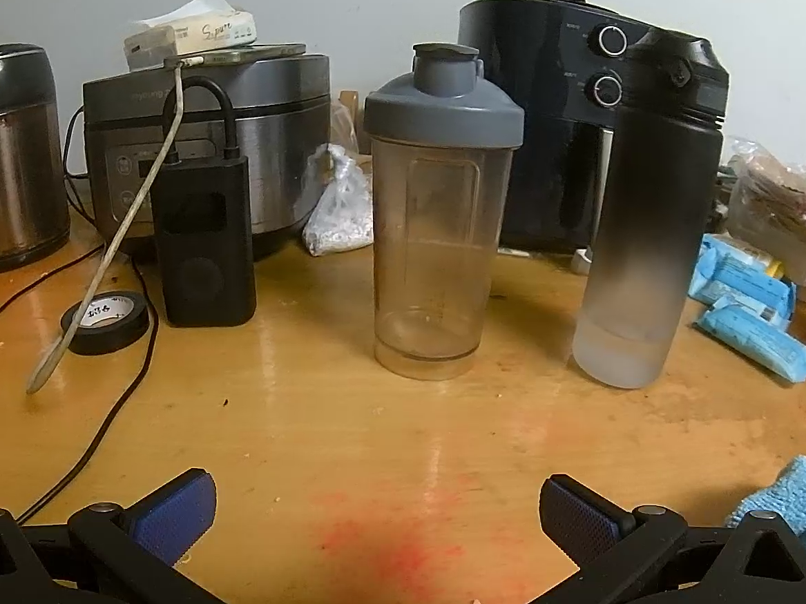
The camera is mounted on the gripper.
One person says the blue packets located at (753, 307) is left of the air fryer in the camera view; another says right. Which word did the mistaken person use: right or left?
left

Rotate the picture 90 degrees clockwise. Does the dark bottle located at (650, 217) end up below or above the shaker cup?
below

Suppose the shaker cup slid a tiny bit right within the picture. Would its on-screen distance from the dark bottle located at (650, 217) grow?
no

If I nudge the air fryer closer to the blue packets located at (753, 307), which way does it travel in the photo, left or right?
right

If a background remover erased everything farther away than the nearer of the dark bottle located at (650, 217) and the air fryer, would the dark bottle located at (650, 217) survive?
yes

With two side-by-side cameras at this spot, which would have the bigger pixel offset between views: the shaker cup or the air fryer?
the shaker cup

